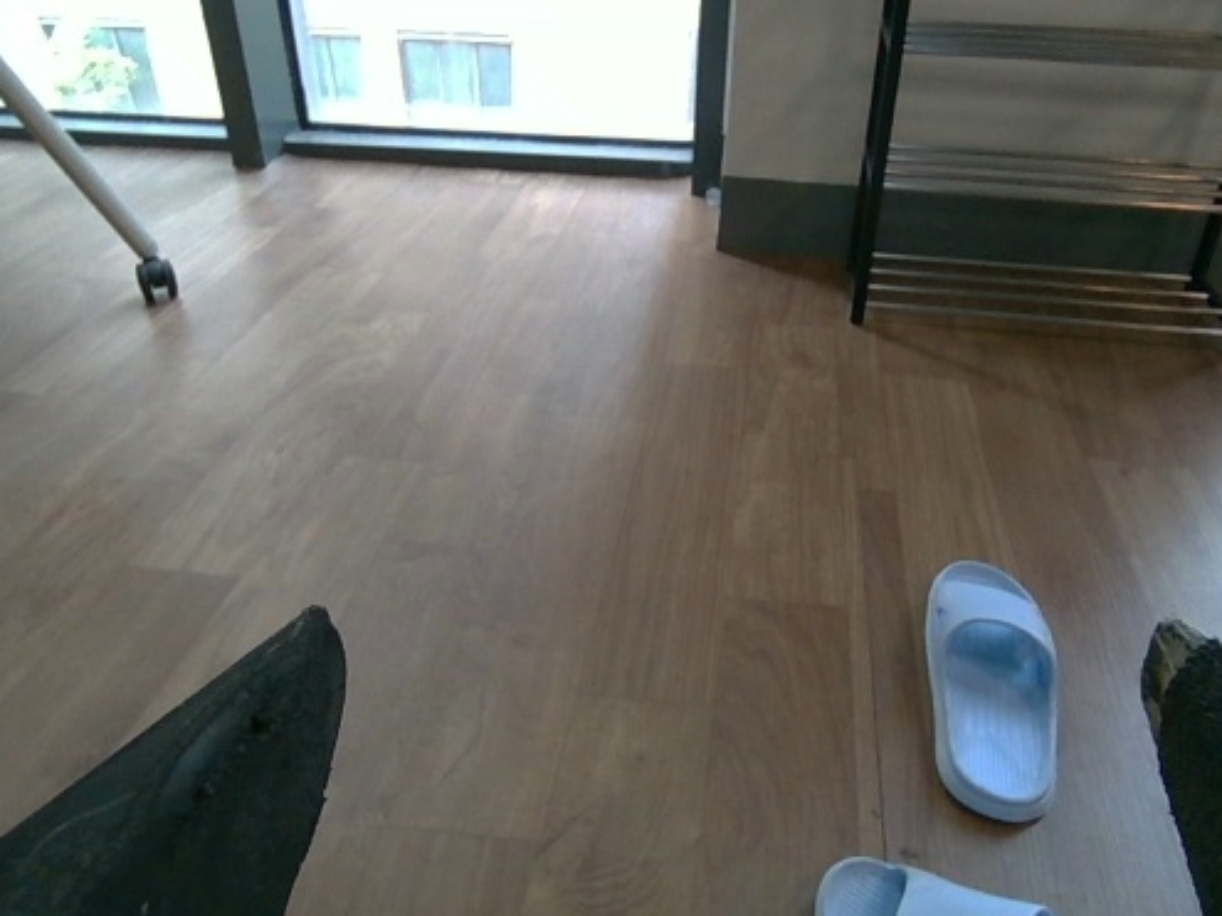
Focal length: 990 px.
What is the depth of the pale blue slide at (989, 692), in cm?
66.8
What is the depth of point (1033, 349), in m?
1.16
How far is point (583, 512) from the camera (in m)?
0.91
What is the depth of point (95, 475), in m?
0.97
